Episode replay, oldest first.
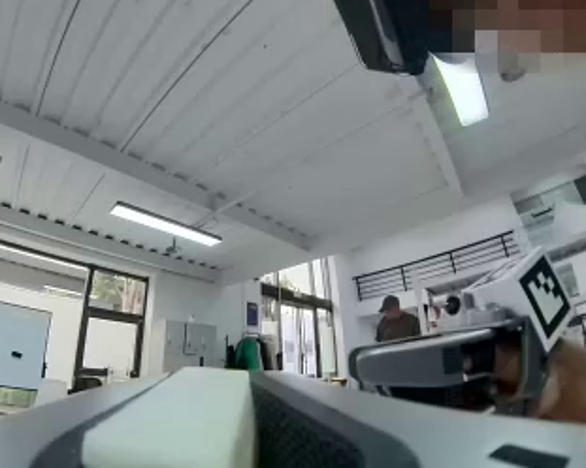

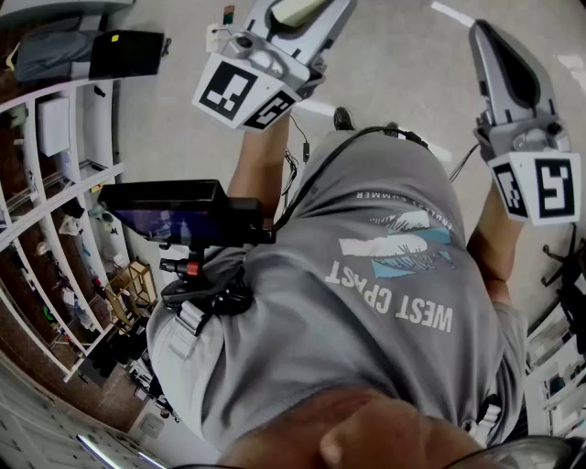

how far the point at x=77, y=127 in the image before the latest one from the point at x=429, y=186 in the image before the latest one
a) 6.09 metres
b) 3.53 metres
b
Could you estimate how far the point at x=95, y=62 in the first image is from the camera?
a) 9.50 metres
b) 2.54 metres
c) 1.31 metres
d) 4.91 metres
c
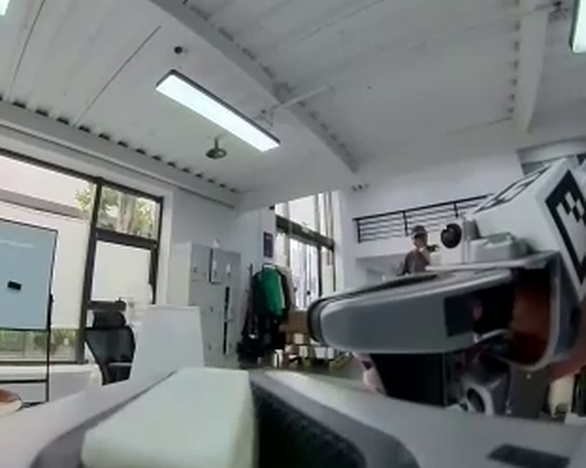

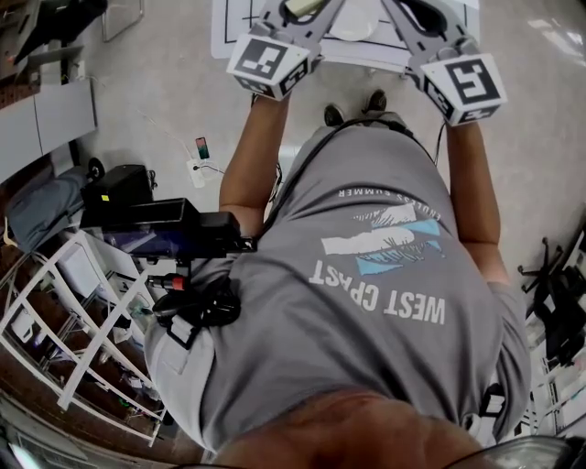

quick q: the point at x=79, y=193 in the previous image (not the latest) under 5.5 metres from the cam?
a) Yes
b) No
a
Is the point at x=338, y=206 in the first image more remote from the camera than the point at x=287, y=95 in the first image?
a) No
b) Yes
b
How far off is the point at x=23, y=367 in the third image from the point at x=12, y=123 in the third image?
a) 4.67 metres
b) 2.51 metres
b
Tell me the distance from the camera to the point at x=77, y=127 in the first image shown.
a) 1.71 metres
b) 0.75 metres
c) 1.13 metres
a
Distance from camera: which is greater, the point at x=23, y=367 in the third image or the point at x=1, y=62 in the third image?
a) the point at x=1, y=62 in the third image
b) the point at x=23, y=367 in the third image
b
